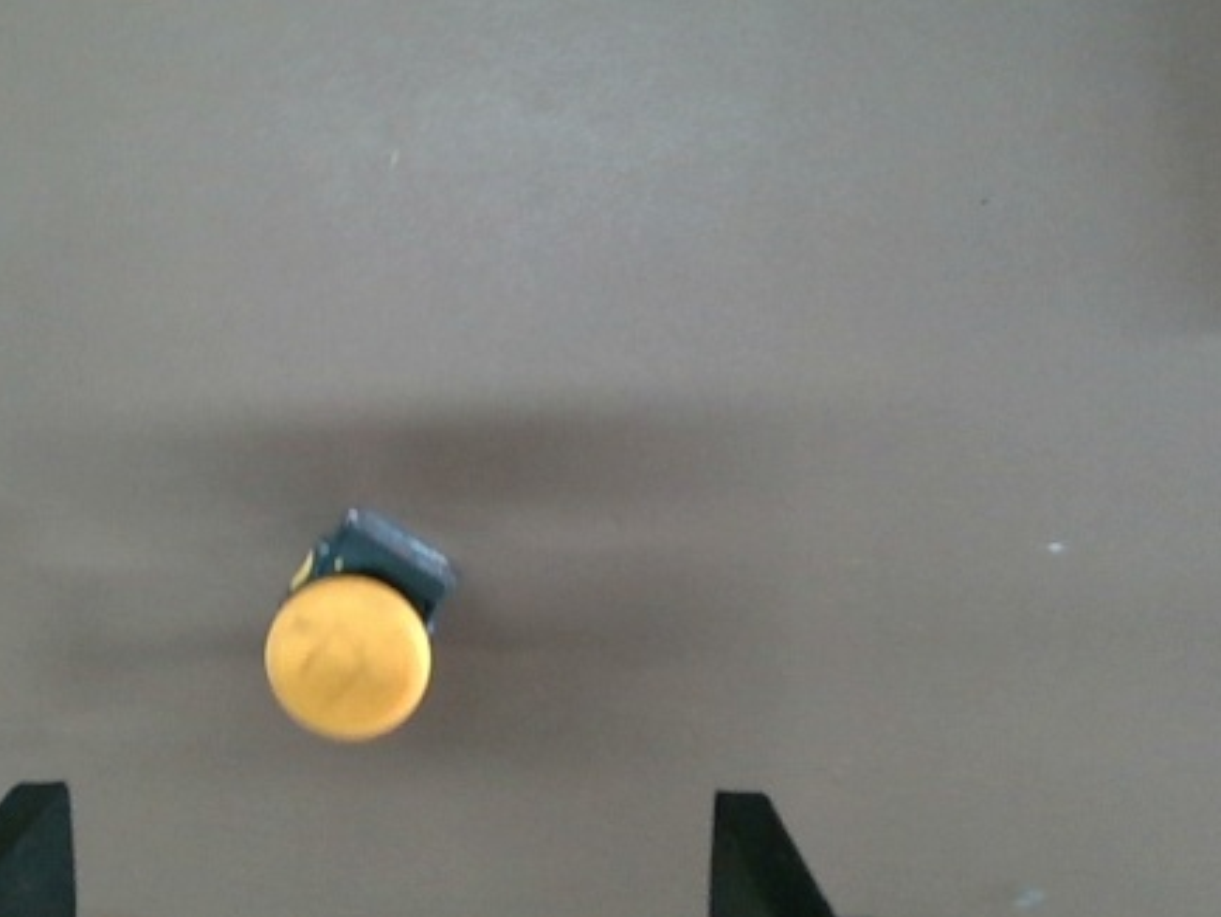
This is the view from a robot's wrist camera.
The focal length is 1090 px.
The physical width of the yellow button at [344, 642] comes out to 3.9 cm.
